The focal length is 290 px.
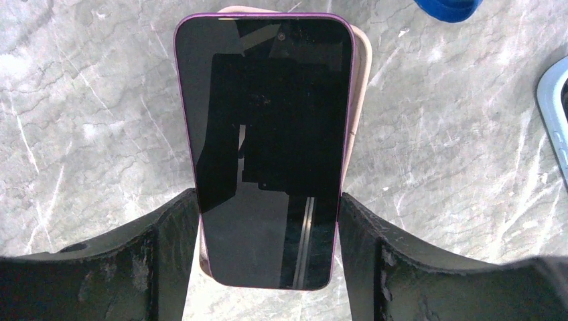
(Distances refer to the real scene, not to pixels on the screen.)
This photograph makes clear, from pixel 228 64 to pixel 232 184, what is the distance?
5.4cm

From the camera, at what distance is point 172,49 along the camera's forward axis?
137 millimetres

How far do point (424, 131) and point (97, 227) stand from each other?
0.649 feet

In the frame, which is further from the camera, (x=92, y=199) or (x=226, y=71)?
(x=92, y=199)

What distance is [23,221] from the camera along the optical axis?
0.554ft

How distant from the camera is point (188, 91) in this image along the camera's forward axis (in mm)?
117

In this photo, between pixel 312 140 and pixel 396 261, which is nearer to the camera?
pixel 396 261

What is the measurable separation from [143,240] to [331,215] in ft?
0.279

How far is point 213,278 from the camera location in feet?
0.563

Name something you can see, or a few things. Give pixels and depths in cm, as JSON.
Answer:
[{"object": "purple-rimmed phone", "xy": [268, 134], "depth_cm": 12.2}, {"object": "pale pink phone case", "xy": [360, 87], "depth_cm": 14.7}]

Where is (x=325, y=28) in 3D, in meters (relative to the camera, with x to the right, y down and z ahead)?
(0.015, -0.048, 0.102)

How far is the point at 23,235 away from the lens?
6.79 inches

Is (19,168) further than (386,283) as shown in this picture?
Yes

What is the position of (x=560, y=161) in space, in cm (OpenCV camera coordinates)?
(15.7, 0.0, 16.2)

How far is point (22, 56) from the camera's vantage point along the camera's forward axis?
0.136m

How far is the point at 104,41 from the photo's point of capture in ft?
0.444

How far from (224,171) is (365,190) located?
8.5cm

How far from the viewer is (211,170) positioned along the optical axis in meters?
0.132
